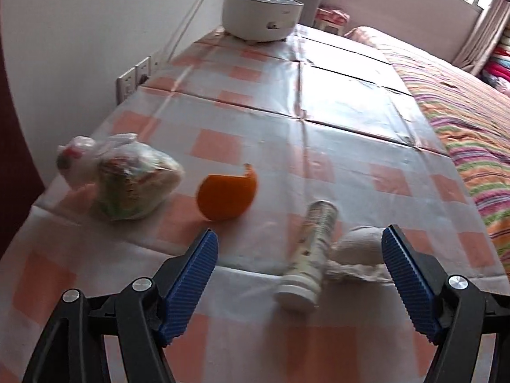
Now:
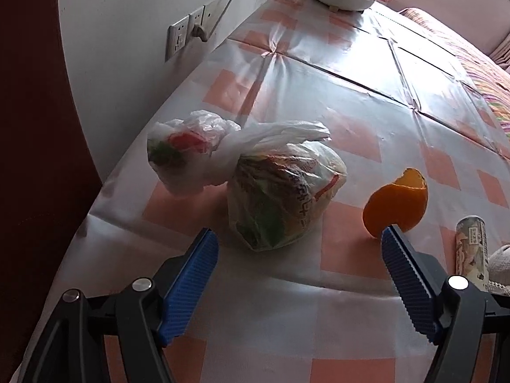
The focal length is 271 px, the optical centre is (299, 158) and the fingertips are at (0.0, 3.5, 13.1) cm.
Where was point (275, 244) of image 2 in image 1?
[117, 216]
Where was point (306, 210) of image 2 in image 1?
[131, 190]
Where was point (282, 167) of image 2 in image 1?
[116, 163]
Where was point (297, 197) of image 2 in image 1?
[124, 181]
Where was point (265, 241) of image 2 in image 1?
[113, 214]
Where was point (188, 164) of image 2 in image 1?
[71, 166]
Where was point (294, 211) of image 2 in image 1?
[124, 191]
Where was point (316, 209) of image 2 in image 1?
[146, 192]
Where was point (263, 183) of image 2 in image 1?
[108, 175]
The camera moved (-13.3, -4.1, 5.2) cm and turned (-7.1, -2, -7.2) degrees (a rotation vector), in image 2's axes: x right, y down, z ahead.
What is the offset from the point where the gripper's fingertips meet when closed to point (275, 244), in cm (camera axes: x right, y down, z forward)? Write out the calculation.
In image 1: (117, 216)
Lens distortion: too large to triangulate
Depth by eye ≈ 14.1 cm
Right of the camera ≈ -1.3 cm
Down from the camera ≈ 4.7 cm
Offset = (right, down, depth) − fingertips = (-1.3, 4.7, 14.1) − (0.0, 3.5, 13.1) = (-1.3, 1.2, 1.0) cm
If I closed now, would that point be between the fingertips? maybe
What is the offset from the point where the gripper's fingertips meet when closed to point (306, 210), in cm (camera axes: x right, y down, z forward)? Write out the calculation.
In image 1: (131, 190)
Lens distortion: too large to triangulate
Depth by eye ≈ 14.0 cm
Right of the camera = (x − centre x) × depth / focal length = (306 − 299) × 14.0 / 271 = 0.4 cm
Down from the camera = (y − centre y) × depth / focal length = (210 − 158) × 14.0 / 271 = 2.7 cm
Offset = (right, down, depth) − fingertips = (0.4, 2.7, 14.0) − (0.0, 3.5, 13.1) = (0.4, -0.8, 0.9) cm
If I closed now, would that point be between the fingertips? maybe
